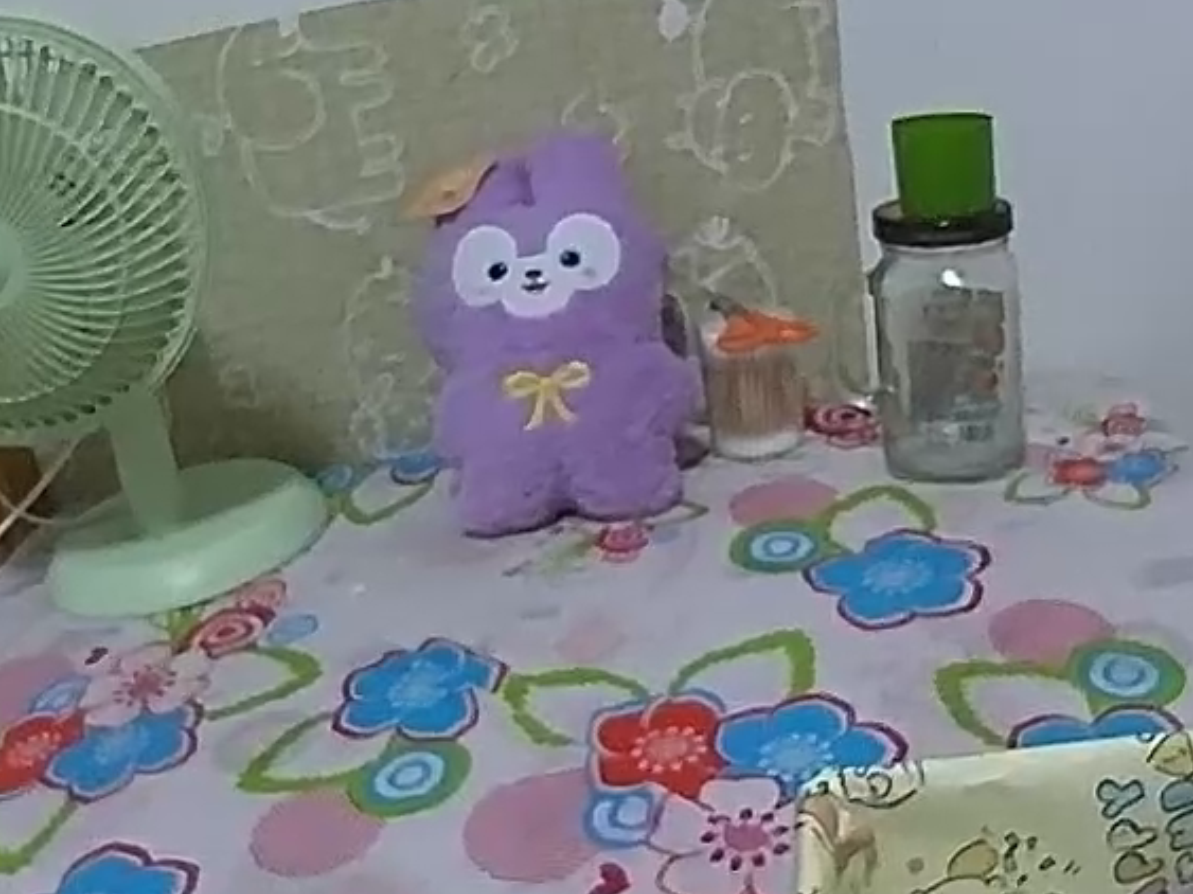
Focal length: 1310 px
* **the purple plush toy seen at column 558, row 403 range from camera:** 65.8 cm
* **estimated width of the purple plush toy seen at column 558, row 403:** 12.5 cm
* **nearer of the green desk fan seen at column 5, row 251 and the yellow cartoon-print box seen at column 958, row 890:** The yellow cartoon-print box
